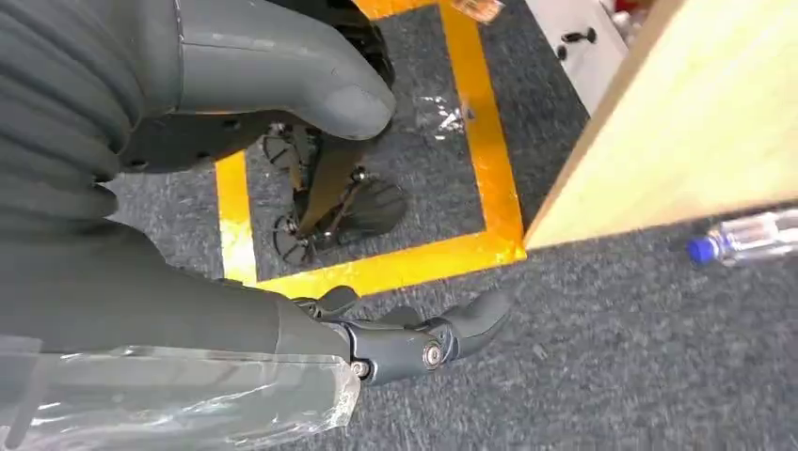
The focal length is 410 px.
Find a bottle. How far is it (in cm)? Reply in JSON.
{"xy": [743, 240], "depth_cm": 57.8}
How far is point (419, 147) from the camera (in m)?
0.737
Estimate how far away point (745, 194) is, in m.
0.522
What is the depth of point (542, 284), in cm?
64.9
